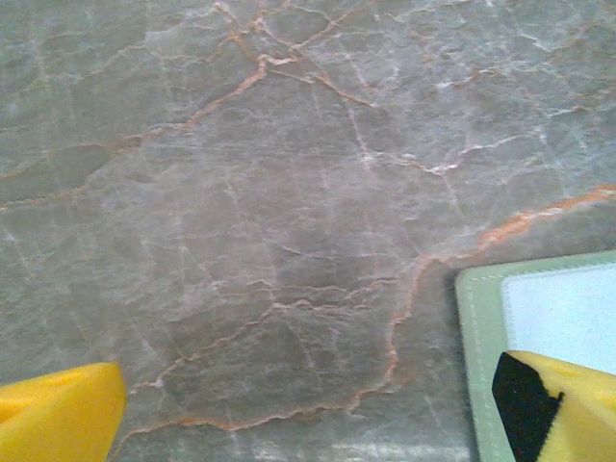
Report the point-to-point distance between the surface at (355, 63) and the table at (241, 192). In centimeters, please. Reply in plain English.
I get 6.5cm.

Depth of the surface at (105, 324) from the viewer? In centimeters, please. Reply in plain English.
It's about 13.4cm away.

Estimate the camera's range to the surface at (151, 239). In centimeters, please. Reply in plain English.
Roughly 13.7cm from the viewpoint.

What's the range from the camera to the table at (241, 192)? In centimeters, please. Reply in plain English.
13.7cm from the camera.

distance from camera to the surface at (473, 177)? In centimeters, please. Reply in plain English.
About 13.5cm.

